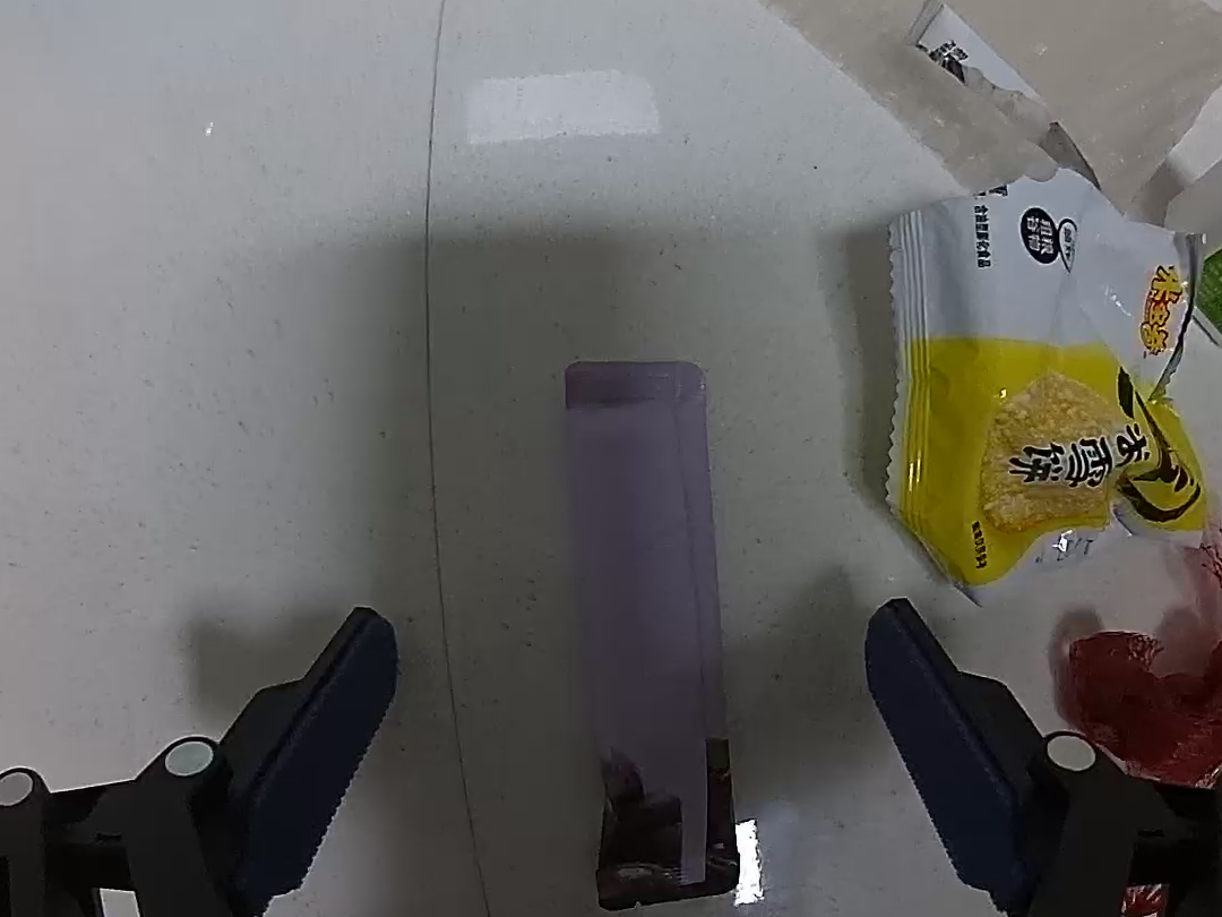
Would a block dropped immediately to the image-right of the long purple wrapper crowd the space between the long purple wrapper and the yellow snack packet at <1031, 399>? yes
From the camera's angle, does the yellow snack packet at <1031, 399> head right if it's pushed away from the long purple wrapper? yes
